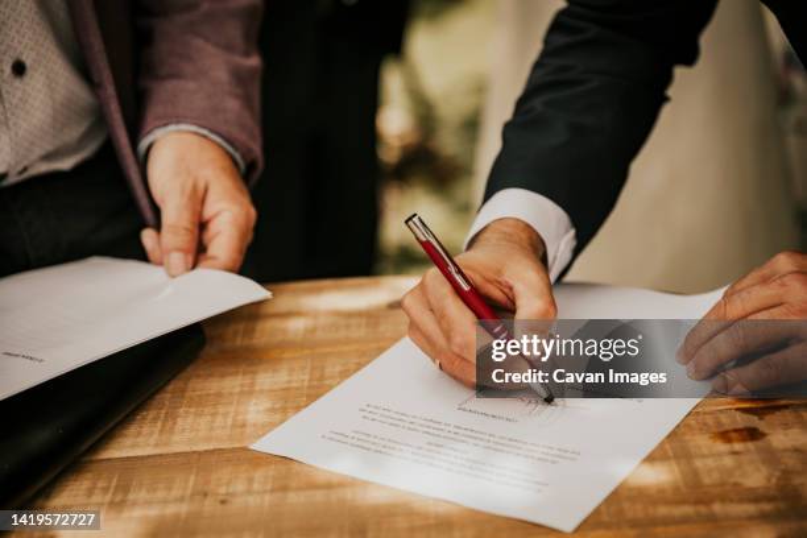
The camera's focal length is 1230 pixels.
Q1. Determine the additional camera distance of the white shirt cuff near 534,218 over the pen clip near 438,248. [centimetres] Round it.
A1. 11 centimetres.

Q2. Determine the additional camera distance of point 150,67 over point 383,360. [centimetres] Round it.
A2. 23 centimetres.

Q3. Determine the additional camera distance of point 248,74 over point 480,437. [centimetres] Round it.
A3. 35 centimetres.

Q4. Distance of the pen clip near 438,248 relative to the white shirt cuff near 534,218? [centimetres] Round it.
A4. 14 centimetres.

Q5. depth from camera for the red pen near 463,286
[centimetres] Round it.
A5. 71 centimetres.

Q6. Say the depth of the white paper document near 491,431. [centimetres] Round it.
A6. 66 centimetres.

